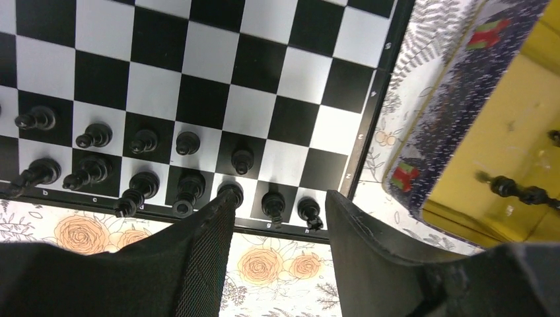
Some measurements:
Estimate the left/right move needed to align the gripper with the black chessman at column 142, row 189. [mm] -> Left by 92 millimeters.
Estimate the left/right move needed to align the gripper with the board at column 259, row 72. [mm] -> Left by 14 millimeters.
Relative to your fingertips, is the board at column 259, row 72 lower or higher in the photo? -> Higher.
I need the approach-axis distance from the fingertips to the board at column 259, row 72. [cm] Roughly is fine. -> 8 centimeters.
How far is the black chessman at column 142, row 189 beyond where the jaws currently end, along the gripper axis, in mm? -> 25 millimeters.
